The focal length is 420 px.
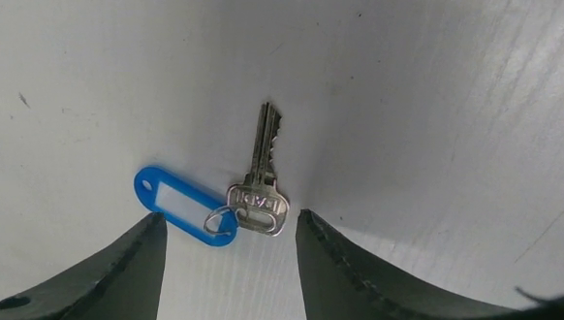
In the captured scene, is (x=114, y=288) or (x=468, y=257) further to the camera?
(x=468, y=257)

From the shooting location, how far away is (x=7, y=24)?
0.160 metres

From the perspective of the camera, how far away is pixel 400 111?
0.134m

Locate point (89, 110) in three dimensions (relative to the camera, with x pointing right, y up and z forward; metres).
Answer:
(-0.080, 0.021, 0.166)

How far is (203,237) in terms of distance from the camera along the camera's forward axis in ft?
0.567

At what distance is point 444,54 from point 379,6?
2.3 cm

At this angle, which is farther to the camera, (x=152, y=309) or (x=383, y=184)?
(x=383, y=184)

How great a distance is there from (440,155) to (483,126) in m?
0.014

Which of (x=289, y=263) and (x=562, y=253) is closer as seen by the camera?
(x=562, y=253)

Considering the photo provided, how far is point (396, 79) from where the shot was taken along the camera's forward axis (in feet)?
0.429

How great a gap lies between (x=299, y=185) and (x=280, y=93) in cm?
3.5

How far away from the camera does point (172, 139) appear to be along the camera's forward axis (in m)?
0.160

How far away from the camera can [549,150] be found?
0.420 feet

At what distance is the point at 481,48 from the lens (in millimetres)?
122

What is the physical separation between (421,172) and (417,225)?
0.020 metres

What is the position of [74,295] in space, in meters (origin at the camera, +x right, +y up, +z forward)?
(-0.038, -0.025, 0.072)

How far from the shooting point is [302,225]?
13.8 centimetres

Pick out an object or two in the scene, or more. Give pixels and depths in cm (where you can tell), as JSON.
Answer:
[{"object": "blue tag", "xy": [176, 204], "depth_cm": 17.1}, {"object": "small ring", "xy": [219, 221]}, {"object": "silver key", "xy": [261, 185], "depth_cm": 15.7}]
